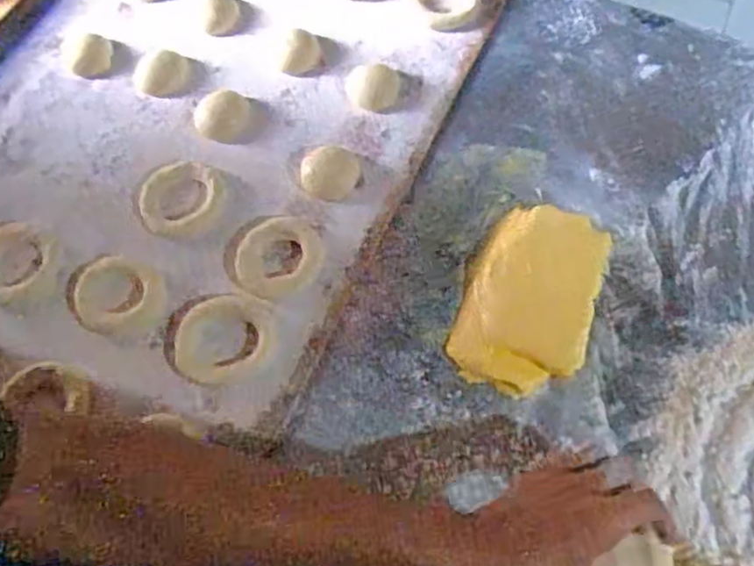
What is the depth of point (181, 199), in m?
0.612
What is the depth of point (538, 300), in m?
0.541
